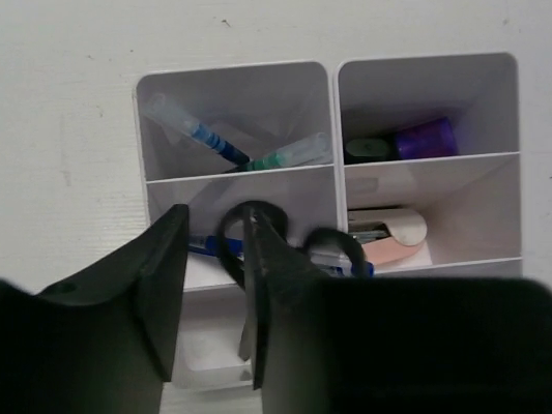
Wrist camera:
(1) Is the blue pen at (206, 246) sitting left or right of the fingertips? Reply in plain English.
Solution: To center on the blue pen at (206, 246), the arm must translate left.
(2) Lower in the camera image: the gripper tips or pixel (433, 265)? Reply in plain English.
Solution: In the camera image, pixel (433, 265) appears lower than the gripper tips.
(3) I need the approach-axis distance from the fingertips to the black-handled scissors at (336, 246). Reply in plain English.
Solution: In the pointing direction, the distance still to close between the jaws and the black-handled scissors at (336, 246) is 1.6 cm.
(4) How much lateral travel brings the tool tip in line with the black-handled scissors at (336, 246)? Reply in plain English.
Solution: The lateral shift required before the jaws line up with the black-handled scissors at (336, 246) is 5.8 cm right.
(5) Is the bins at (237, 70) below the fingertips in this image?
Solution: No.
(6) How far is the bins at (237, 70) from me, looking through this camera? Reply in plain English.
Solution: From where the picture was taken, the bins at (237, 70) is about 19.7 cm away.
